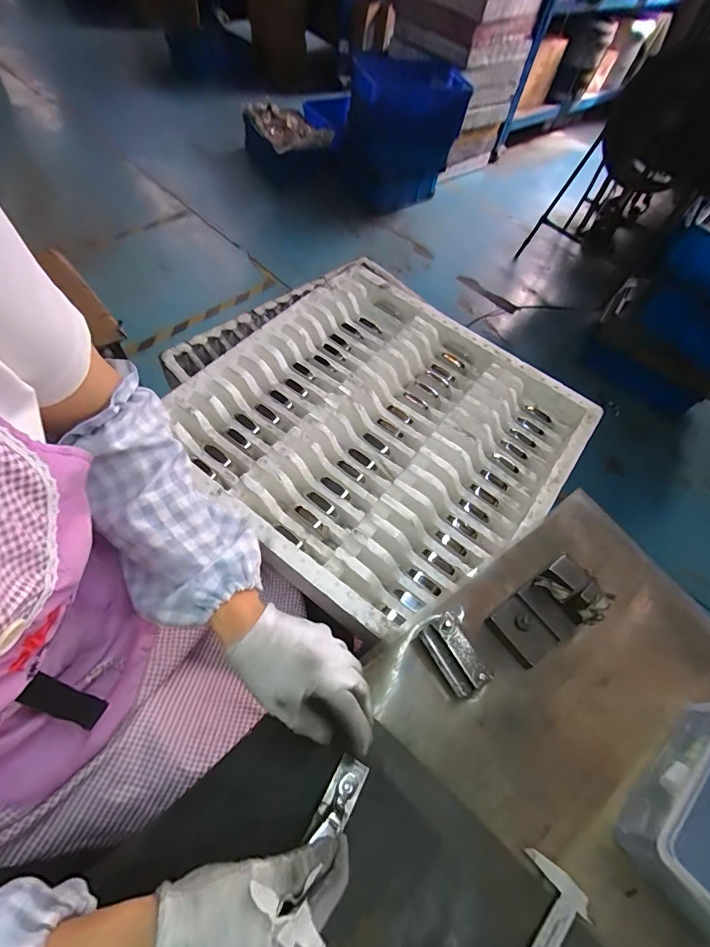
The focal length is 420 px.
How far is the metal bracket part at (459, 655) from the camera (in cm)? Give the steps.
Edges: (432, 618), (477, 694)
Physical size ≈ 8.5 cm
Apparent size = √((477 - 432)² + (694 - 618)²) = 88 px
Distance from the camera = focal length · physical size / apparent size = 420 · 8.5 / 88 = 40.6 cm
